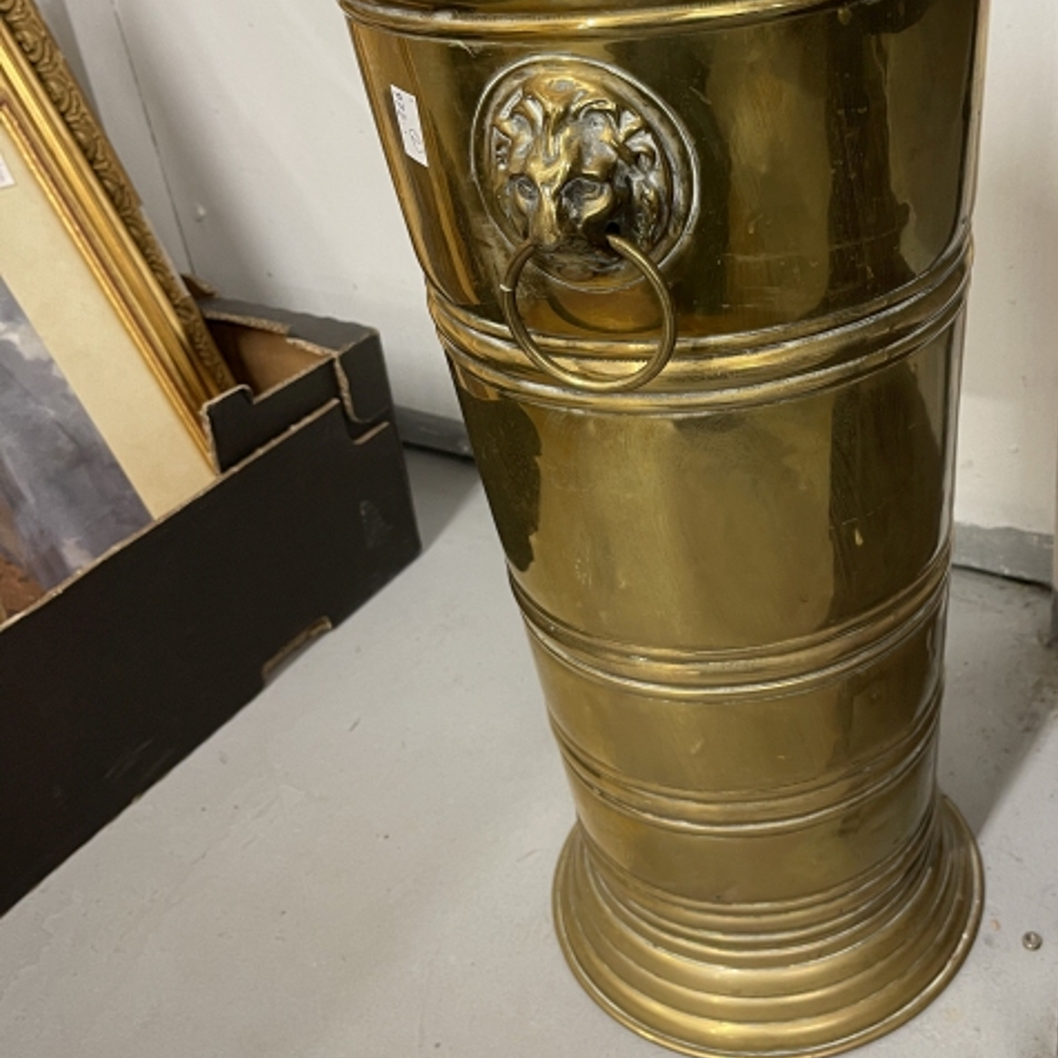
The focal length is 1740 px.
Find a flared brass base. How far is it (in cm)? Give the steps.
Position in the image: (772, 952)
Endpoints: (576, 970), (972, 939)
Apparent size = sqrt((972 - 576)^2 + (970 - 939)^2) = 397 px
Real size ≈ 20.9 cm
Distance from the camera = focal length * real size / apparent size = 1740 * 20.9 / 397 = 91.6 cm
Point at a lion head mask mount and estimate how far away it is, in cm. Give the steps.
Position in the image: (581, 165)
Endpoints: (503, 74), (663, 256)
Apparent size = sqrt((663 - 503)^2 + (256 - 74)^2) = 242 px
Real size ≈ 8.9 cm
Distance from the camera = focal length * real size / apparent size = 1740 * 8.9 / 242 = 64.0 cm
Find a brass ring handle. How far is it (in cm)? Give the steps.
Position in the image: (576, 376)
Endpoints: (501, 301), (674, 343)
Apparent size = sqrt((674 - 501)^2 + (343 - 301)^2) = 178 px
Real size ≈ 6.8 cm
Distance from the camera = focal length * real size / apparent size = 1740 * 6.8 / 178 = 66.5 cm
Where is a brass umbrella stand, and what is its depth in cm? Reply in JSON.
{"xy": [705, 347], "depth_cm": 69.0}
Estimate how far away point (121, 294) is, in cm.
116.1
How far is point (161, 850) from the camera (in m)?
1.079
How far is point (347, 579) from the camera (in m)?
1.267
